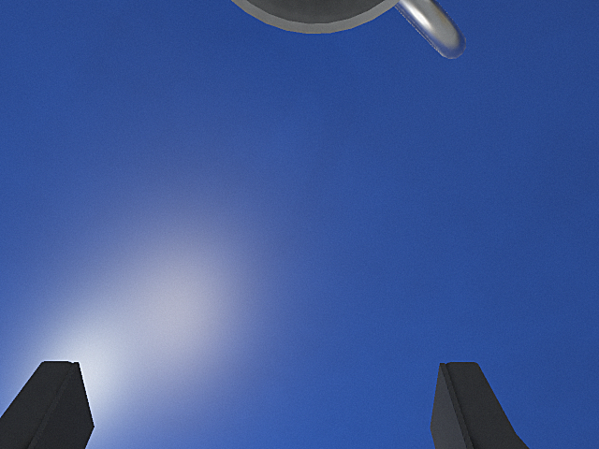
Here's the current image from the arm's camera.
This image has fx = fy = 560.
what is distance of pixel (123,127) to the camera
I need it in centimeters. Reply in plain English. Measured from the camera, pixel (123,127) is 28.5 cm away.
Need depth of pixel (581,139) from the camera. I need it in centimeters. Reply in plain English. The distance between the lens and pixel (581,139) is 28.1 cm.
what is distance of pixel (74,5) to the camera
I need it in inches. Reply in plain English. From where the picture was taken, pixel (74,5) is about 10.2 in away.
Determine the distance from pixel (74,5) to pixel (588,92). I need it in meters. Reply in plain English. distance from pixel (74,5) to pixel (588,92) is roughly 0.248 m
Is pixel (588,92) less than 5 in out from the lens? No.
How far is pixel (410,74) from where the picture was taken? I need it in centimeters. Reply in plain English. Pixel (410,74) has a depth from the camera of 26.8 cm.
